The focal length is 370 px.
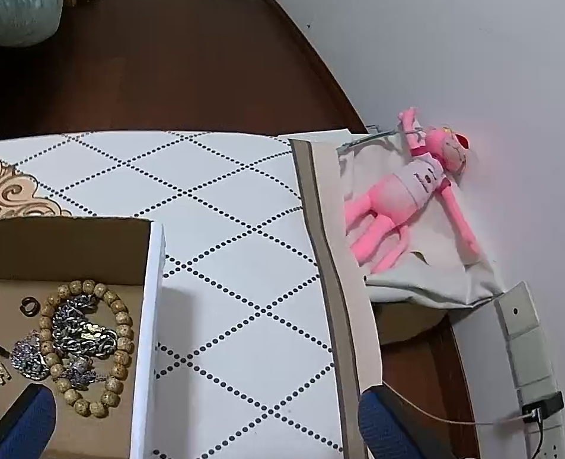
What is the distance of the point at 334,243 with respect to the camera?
31.3cm

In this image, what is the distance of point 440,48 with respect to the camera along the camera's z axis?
705mm

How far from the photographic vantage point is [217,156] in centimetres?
32.1

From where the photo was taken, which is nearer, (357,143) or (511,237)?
(511,237)

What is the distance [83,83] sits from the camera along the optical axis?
1.049 m

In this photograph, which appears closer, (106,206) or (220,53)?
(106,206)

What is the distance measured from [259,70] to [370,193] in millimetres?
829

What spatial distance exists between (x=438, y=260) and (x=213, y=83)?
918 millimetres

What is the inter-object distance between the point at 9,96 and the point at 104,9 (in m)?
0.866

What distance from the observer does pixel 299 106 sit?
1206 millimetres

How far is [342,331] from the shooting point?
256 mm

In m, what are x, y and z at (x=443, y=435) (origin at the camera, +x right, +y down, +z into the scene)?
(0.380, 0.423, 0.659)

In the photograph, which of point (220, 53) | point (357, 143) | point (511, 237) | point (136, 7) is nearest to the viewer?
point (511, 237)

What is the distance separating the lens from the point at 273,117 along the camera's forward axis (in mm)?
1128

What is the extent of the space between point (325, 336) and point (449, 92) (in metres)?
0.688

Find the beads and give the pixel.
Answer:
(120, 349)

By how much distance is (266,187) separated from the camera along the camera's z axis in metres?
0.311

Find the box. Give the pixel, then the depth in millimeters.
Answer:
(150, 295), 156 millimeters

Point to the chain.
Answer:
[82,331]

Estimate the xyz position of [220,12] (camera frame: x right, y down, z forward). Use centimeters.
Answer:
(-25.0, -113.0, 163.5)
